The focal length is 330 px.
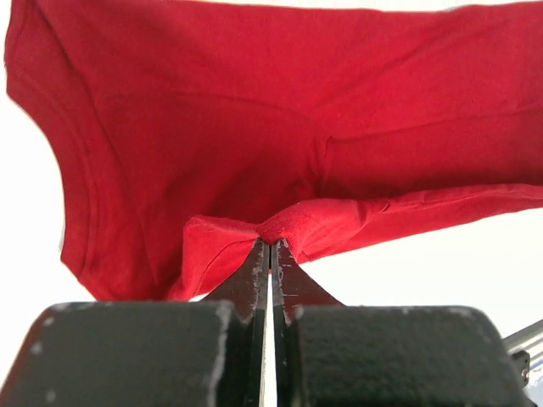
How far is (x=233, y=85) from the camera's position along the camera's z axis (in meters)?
0.303

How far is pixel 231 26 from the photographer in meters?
0.292

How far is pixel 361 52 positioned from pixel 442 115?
132 millimetres

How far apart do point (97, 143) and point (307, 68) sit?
8.06 inches

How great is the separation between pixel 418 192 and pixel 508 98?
0.183m

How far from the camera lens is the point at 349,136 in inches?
14.02

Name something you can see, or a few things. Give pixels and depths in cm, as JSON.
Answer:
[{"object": "cloth", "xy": [254, 144], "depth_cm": 32.1}]

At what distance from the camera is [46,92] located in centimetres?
25.5

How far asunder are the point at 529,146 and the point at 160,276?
51.0 cm

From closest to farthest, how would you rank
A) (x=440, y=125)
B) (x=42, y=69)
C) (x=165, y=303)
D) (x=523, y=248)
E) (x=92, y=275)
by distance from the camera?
(x=165, y=303), (x=42, y=69), (x=92, y=275), (x=440, y=125), (x=523, y=248)

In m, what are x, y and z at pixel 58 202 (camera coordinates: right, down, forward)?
(-0.181, -0.003, 0.276)

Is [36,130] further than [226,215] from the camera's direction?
No

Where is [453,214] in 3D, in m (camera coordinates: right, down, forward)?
(0.230, 0.010, 0.423)

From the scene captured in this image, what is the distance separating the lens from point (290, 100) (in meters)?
0.325

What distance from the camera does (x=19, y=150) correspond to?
0.260 meters

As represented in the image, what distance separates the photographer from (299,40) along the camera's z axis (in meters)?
0.317

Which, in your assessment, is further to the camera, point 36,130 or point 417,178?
point 417,178

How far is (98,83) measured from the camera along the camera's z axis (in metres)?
0.264
